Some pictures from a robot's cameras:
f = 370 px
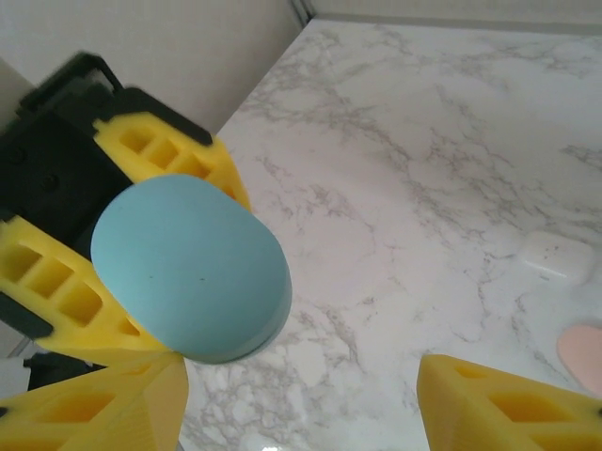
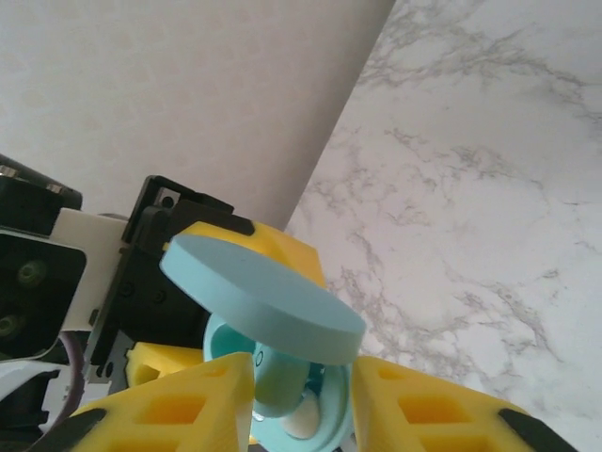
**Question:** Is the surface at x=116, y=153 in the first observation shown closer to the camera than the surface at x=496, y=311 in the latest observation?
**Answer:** yes

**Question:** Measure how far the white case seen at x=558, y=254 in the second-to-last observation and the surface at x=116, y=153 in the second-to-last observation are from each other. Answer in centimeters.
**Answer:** 37.5 cm

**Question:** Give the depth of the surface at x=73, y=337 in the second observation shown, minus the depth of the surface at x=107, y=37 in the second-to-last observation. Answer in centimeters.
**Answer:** -41.6 cm

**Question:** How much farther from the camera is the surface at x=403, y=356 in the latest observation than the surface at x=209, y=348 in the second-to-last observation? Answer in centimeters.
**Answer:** 35.8 cm

